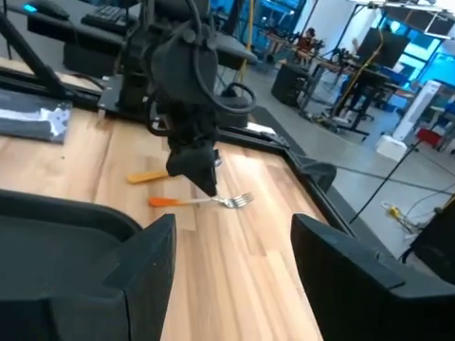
In the image, the sideways direction away from the orange handle at pixel column 138, row 178 for the gripper is right.
direction to move the fork at pixel column 233, row 203 to reach the orange handle at pixel column 138, row 178, left or right: left
